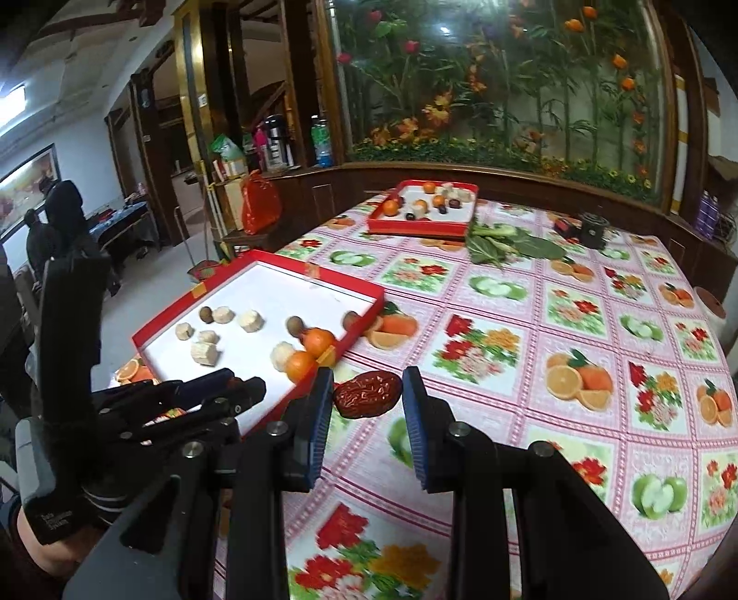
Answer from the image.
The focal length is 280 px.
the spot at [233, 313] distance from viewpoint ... 352 mm
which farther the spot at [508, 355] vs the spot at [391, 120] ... the spot at [391, 120]
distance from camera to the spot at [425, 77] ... 1019 mm
